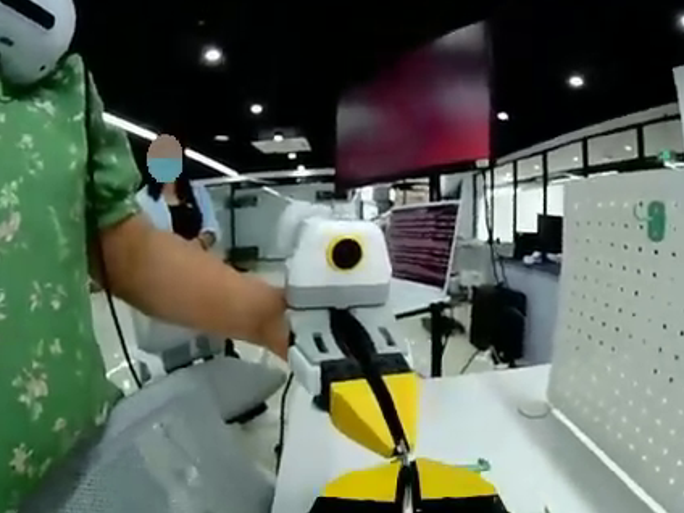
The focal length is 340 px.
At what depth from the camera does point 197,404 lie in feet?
1.068

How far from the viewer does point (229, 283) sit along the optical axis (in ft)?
1.086

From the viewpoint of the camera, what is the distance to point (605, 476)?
0.838 feet

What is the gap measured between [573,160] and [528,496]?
4931 millimetres

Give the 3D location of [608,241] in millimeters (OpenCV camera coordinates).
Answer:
(324, -30, 327)

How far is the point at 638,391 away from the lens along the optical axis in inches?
9.94

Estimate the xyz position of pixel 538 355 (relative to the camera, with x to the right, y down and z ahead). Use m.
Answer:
(1.384, 0.692, 2.064)

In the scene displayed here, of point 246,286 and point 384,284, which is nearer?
point 384,284

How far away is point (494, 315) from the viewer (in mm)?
2372

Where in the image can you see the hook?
(471,465)

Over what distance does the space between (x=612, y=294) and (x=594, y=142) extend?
14.651ft

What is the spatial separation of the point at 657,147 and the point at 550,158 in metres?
2.123

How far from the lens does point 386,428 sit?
14.9cm

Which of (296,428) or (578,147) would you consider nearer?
(296,428)

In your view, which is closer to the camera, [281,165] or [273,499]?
[273,499]

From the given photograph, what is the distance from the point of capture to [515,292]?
2.346 meters

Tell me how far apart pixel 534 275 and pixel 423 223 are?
1.708 meters

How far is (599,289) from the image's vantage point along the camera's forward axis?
1.135 feet
